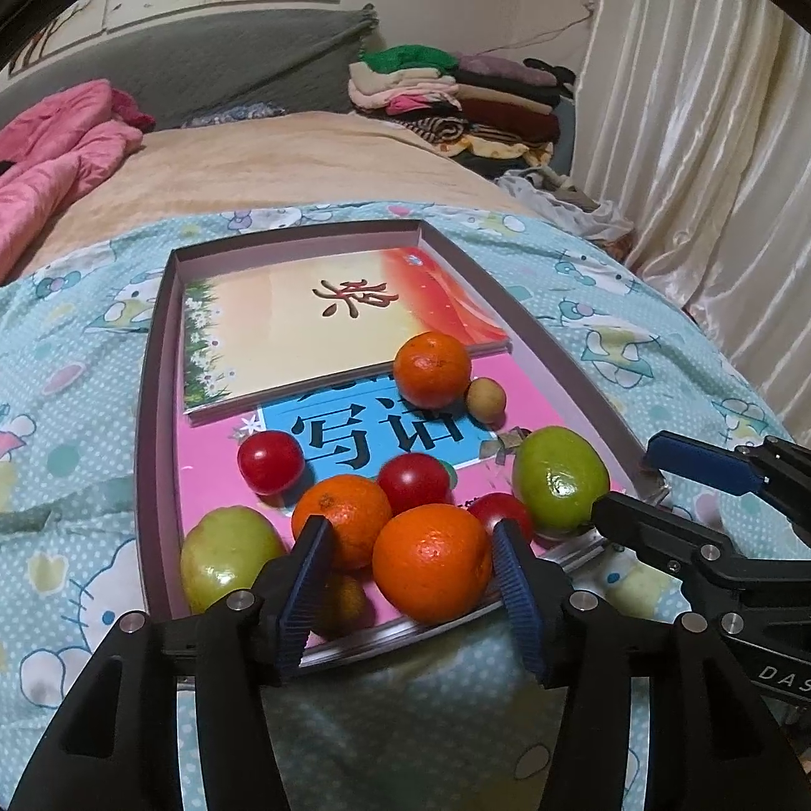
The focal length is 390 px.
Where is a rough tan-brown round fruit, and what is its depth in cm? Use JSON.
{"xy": [485, 395], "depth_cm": 19.7}
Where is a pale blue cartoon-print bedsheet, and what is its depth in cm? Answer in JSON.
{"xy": [463, 738], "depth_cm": 11.2}
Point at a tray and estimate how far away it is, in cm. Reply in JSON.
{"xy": [173, 446], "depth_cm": 16.6}
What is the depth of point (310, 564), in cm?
9.3
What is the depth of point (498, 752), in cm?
10.9
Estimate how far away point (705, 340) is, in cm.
34.5
